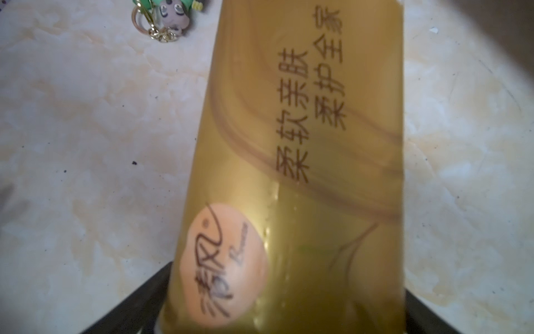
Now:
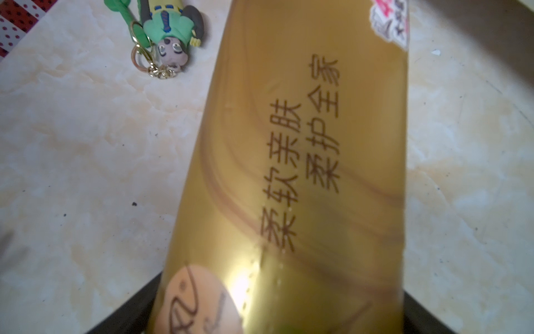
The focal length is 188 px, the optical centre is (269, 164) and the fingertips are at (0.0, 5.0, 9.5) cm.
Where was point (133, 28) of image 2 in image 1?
out of view
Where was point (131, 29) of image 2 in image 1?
out of view
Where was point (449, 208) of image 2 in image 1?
[435, 177]
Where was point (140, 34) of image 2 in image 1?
out of view
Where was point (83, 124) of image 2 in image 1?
[83, 83]
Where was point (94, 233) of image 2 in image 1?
[95, 189]
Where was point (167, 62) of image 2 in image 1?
[169, 23]
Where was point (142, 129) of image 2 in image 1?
[142, 91]
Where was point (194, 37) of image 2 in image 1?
[196, 1]
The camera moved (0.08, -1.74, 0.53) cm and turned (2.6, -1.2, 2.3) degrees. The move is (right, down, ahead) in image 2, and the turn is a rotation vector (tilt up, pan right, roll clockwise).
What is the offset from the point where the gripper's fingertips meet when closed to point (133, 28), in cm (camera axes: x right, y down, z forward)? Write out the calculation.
Same point in image 1: out of view, so can't triangulate
Depth by eye ≈ 14.6 cm
Right of the camera ≈ -10.6 cm
Down from the camera ≈ -10.0 cm
From the fingertips = (right, down, depth) - fingertips = (-10.6, -10.0, 14.6) - (0.0, 5.0, 9.5) = (-10.6, -15.0, 5.1) cm
Would closing now pinch that exact spot? no
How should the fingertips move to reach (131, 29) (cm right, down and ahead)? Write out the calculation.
Same point in image 1: out of view, so can't triangulate
Depth by eye ≈ 14.5 cm
Right of the camera ≈ -10.7 cm
Down from the camera ≈ -9.8 cm
From the fingertips = (right, down, depth) - fingertips = (-10.7, -9.8, 14.5) - (0.0, 5.0, 9.5) = (-10.7, -14.8, 5.0) cm
Would closing now pinch that exact spot? no
